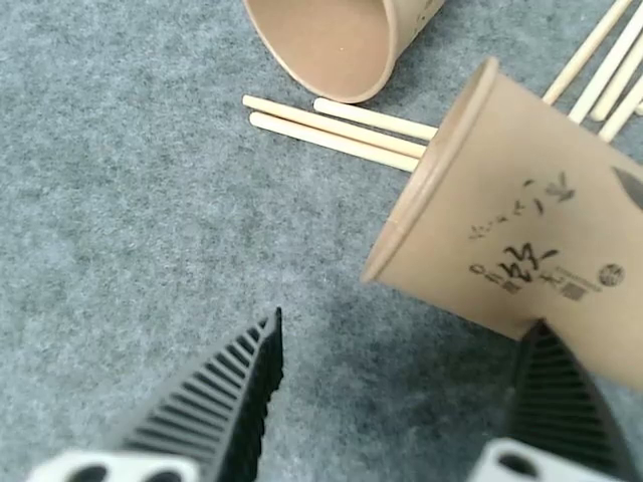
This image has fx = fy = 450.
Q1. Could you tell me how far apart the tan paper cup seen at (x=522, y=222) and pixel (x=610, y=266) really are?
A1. Approximately 2.0 centimeters

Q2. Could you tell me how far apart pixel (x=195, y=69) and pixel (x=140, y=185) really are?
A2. Approximately 5.4 centimeters

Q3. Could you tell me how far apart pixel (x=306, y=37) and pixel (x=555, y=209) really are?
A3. Approximately 12.3 centimeters

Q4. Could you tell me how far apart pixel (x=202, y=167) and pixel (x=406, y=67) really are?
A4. Approximately 9.0 centimeters

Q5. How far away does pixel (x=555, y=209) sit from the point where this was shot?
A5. Approximately 9.3 centimeters

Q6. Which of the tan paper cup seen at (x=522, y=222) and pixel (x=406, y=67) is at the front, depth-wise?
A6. The tan paper cup seen at (x=522, y=222)

